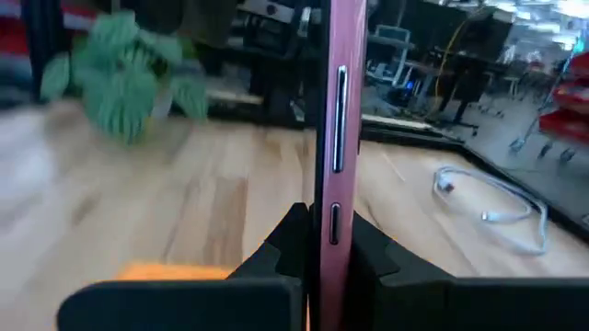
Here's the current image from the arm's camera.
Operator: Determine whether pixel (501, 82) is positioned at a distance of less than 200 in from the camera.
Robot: yes
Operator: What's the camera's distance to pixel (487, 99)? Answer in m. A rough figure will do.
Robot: It's roughly 3.47 m from the lens.
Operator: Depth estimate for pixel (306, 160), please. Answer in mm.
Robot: Roughly 434 mm.
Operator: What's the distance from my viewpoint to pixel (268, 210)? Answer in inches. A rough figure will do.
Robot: Approximately 12 in.
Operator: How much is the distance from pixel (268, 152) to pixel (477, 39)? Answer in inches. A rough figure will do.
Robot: Roughly 146 in.
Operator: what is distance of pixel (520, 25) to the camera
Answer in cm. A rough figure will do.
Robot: 312 cm from the camera.
